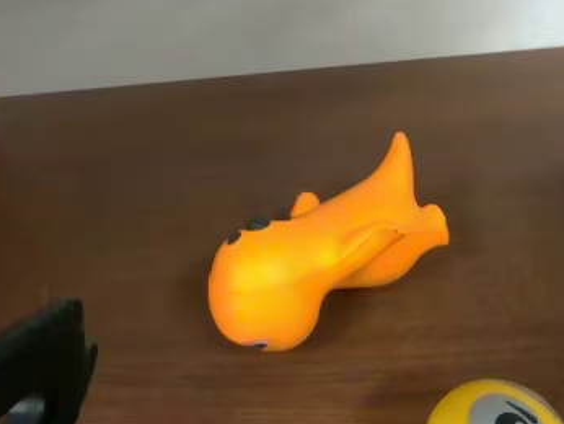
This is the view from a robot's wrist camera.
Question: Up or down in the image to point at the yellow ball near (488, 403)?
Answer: Down in the wrist-cam view.

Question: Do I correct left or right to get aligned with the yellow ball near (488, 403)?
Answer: Right for the yellow ball near (488, 403).

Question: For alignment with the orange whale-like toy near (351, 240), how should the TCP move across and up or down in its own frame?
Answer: Move 0.2 centimetres right and 10.2 centimetres down.

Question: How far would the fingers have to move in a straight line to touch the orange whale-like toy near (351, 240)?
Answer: I'd put it at 18.8 centimetres.

